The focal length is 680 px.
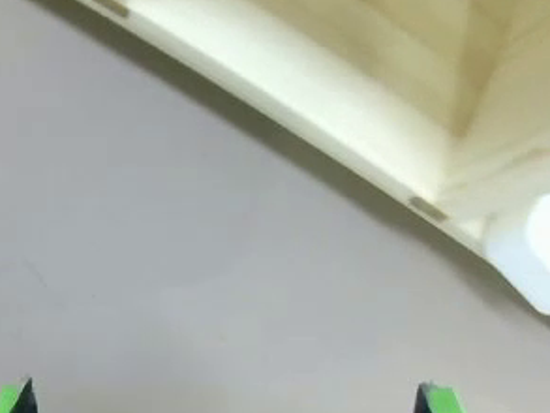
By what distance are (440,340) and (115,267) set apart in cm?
19.9

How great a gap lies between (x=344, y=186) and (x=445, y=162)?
0.249 feet

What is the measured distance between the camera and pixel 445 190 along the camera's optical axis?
33.4 cm

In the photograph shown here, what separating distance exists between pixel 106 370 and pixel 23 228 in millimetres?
87

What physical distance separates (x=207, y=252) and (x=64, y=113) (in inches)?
4.34

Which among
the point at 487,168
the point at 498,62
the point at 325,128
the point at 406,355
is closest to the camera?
the point at 487,168

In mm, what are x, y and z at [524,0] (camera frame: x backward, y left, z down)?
(-376, -150, -121)

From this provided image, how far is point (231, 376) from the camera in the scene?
363mm

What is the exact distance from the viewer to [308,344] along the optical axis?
380 millimetres

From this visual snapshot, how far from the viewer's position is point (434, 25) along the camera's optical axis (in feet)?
1.18

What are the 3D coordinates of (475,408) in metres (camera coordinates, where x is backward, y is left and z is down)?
(-0.406, -0.128, 0.126)

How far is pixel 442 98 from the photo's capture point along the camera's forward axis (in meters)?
0.35

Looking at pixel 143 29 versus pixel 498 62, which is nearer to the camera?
pixel 143 29

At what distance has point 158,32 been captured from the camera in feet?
1.06

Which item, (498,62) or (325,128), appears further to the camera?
(498,62)

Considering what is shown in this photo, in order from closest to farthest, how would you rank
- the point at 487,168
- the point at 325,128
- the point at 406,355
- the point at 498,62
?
the point at 487,168 < the point at 325,128 < the point at 498,62 < the point at 406,355

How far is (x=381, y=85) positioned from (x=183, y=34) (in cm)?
10.4

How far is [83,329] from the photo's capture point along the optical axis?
0.34 meters

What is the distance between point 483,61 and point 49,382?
11.52 inches

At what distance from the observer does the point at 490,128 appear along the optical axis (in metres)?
0.33

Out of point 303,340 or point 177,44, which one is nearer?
point 177,44

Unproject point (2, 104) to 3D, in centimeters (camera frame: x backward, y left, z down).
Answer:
(-35.1, 14.9, -5.7)

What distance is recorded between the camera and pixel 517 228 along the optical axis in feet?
1.10
